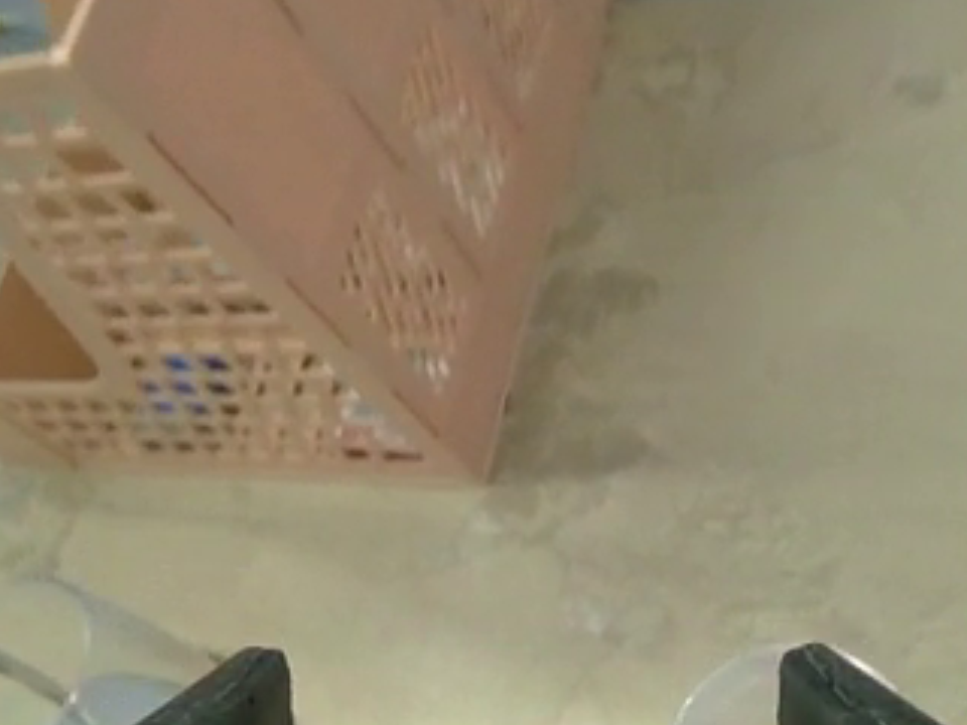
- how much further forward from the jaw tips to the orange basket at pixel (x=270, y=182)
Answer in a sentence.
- To be level with the orange basket at pixel (x=270, y=182), the gripper must still advance 26.0cm.
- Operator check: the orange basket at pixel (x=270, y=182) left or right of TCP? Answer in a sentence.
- To line up with the orange basket at pixel (x=270, y=182), the gripper must shift left.
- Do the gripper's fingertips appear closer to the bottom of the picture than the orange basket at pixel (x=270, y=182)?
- Yes.
